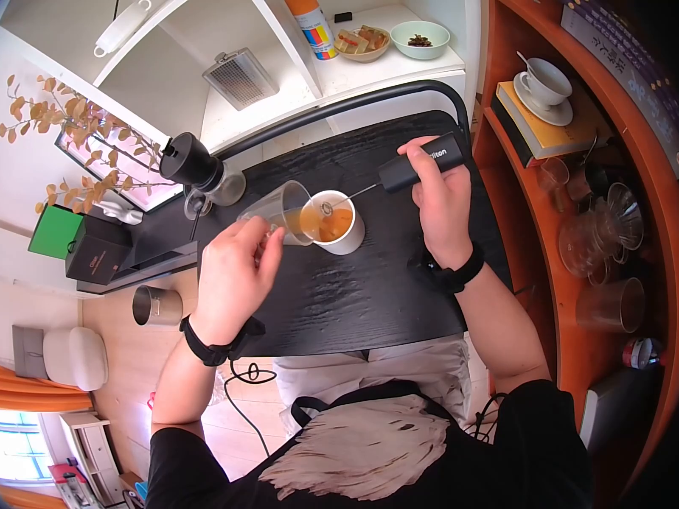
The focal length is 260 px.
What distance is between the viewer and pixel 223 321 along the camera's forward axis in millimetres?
249

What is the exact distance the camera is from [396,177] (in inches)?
10.73

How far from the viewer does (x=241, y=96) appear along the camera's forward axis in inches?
20.07

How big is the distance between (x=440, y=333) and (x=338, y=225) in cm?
23.8

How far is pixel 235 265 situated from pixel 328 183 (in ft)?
0.891

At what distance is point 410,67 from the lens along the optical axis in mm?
447

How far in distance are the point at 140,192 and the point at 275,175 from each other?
1.313 m

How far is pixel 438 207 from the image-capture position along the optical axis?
0.233 meters

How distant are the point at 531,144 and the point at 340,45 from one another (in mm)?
442

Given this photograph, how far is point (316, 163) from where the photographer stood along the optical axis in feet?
1.566

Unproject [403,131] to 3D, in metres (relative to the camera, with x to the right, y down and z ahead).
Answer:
(0.124, -0.227, 0.438)

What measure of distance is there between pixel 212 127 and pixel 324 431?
730 millimetres

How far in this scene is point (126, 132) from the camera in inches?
21.85

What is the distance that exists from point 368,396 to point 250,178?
1.626 feet

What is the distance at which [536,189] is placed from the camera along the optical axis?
406 millimetres

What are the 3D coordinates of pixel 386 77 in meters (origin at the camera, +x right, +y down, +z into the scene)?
(0.112, -0.375, 0.458)

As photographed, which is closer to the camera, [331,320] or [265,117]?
[331,320]

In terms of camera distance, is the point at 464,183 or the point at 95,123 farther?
the point at 95,123

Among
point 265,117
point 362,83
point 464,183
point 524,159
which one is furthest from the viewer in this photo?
point 265,117

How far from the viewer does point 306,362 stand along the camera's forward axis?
0.543m

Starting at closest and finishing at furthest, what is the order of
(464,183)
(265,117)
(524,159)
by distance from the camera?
(464,183) → (524,159) → (265,117)

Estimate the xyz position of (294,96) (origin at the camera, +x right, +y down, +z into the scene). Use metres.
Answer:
(-0.094, -0.358, 0.507)
